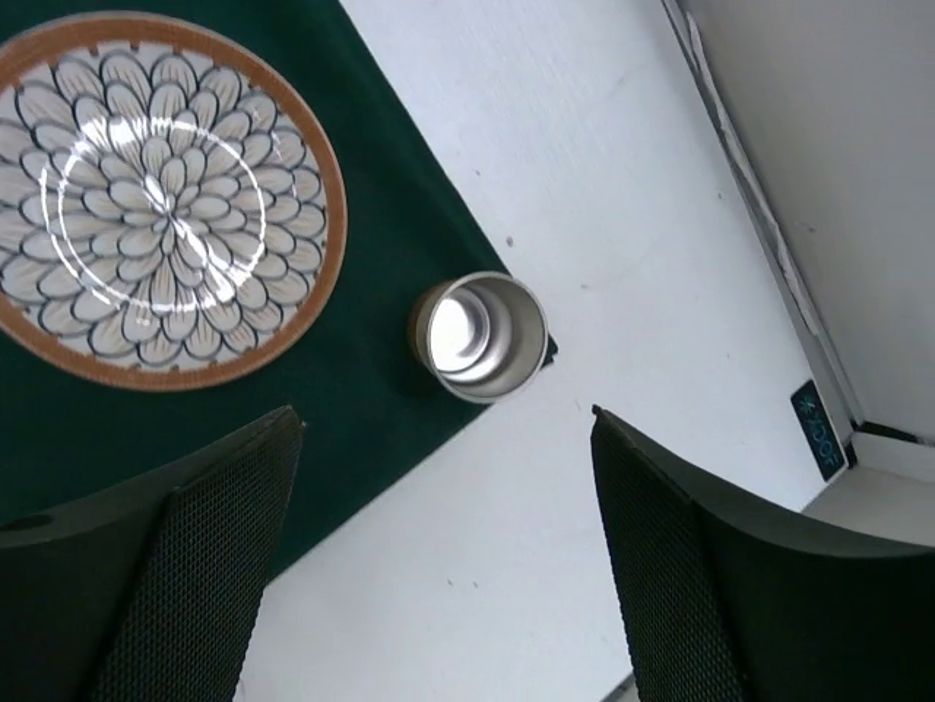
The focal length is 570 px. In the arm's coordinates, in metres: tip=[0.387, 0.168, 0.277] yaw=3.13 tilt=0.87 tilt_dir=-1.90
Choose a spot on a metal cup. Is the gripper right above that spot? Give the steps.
Metal cup: at (478, 329)
Where the gripper would land: (327, 357)
Gap right in the image ≈ 0.111 m
Gap up in the image ≈ 0.019 m
Image right, in the arm's axes = (cos(yaw), sin(yaw)) = (cos(3.13), sin(3.13)) = (-1.000, 0.012)
Image up, in the arm's axes = (-sin(yaw), cos(yaw)) = (-0.012, -1.000)
Move = gap right * image right + gap up * image up = 0.111 * (-1.000, 0.012) + 0.019 * (-0.012, -1.000) = (-0.111, -0.018) m
Target = tip + move = (0.387, 0.168) + (-0.111, -0.018) = (0.276, 0.150) m
Distance to move = sqrt((-0.111)^2 + (-0.018)^2) = 0.112 m
Lined up (within 0.02 m)? 0.112 >= 0.02, so no
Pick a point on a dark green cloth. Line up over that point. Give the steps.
Dark green cloth: at (79, 438)
Where the gripper would land: (327, 357)
Gap right in the image ≈ -0.148 m
Gap up in the image ≈ -0.046 m
Image right, in the arm's axes = (cos(yaw), sin(yaw)) = (cos(3.13), sin(3.13)) = (-1.000, 0.012)
Image up, in the arm's axes = (-sin(yaw), cos(yaw)) = (-0.012, -1.000)
Move = gap right * image right + gap up * image up = -0.148 * (-1.000, 0.012) + (-0.046) * (-0.012, -1.000) = (0.149, 0.044) m
Target = tip + move = (0.387, 0.168) + (0.149, 0.044) = (0.536, 0.212) m
Distance to move = sqrt(0.149^2 + 0.044^2) = 0.155 m
Already lined up (within 0.02 m)? 0.155 >= 0.02, so no
